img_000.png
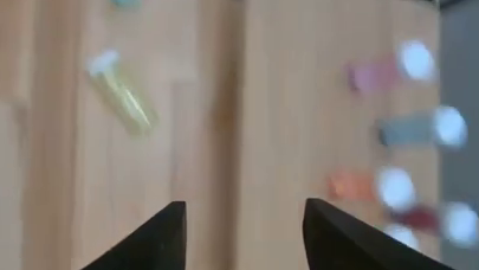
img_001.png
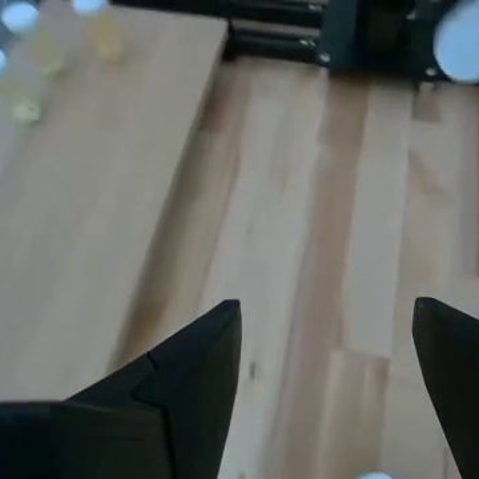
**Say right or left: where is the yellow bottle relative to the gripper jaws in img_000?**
left

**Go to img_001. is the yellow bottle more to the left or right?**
left

